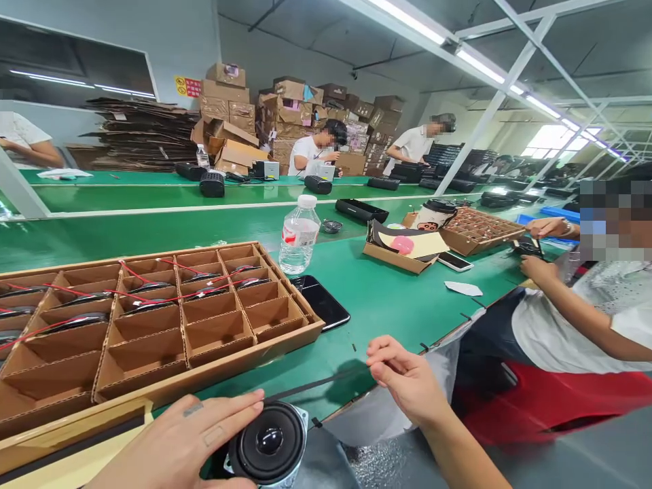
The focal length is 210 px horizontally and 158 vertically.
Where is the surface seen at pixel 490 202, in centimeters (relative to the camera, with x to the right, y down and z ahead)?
(117.3, -40.4, 161.4)

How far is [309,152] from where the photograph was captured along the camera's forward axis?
1.785 metres

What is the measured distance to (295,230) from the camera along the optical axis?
0.380m

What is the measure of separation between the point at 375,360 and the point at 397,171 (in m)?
2.126

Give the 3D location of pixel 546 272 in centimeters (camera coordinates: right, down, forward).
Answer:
(58.5, 10.0, 60.8)

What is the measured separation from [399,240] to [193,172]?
111.0cm

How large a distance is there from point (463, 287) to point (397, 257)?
182 millimetres

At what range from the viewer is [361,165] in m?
4.442

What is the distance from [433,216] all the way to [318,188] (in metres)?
0.673

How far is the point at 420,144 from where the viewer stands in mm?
2178

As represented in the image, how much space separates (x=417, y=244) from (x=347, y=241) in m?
0.193

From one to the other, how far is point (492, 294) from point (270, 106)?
407.5cm

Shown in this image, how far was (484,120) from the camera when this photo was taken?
51.27 inches

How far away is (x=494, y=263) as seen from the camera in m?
0.729

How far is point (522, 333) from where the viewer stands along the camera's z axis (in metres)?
0.669

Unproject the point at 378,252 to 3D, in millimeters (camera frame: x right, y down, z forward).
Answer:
(134, 26, 565)

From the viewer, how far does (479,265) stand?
0.691 m

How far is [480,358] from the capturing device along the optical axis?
751 mm
